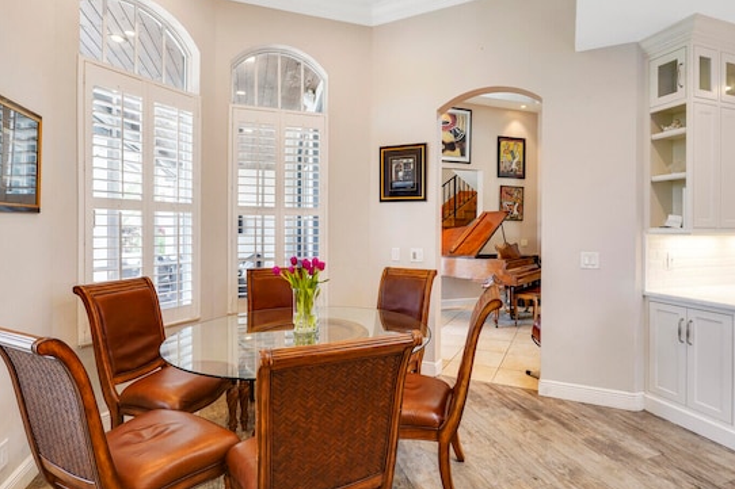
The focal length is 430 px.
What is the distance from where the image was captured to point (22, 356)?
1.43 m

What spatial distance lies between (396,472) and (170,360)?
53.6 inches

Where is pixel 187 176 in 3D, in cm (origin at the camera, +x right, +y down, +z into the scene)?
(-141, -54, 342)

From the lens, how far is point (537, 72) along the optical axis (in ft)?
11.1

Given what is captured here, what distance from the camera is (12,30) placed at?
7.05 ft

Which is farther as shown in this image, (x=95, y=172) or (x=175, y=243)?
(x=175, y=243)

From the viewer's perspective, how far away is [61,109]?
8.60ft

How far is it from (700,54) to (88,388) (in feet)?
12.8

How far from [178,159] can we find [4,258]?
1448 millimetres

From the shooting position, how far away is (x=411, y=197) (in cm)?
393

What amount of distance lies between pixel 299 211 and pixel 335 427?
9.04ft

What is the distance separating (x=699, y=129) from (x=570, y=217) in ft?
3.37

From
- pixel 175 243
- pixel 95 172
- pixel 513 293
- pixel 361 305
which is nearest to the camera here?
pixel 95 172

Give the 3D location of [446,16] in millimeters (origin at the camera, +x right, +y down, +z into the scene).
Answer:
(718, -2049, 3752)

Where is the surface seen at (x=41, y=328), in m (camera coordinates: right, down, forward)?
(-1.80, 0.46, 2.48)

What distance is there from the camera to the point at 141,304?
2622 mm

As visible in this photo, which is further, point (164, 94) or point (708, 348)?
point (164, 94)

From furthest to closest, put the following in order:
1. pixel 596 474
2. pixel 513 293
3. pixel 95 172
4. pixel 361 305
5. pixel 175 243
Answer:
pixel 513 293 > pixel 361 305 > pixel 175 243 > pixel 95 172 > pixel 596 474

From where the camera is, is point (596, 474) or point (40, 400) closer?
point (40, 400)

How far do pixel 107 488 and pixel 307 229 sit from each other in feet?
8.94

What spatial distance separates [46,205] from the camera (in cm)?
250

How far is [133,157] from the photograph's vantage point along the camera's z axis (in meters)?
3.05

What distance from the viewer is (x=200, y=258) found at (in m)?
3.54
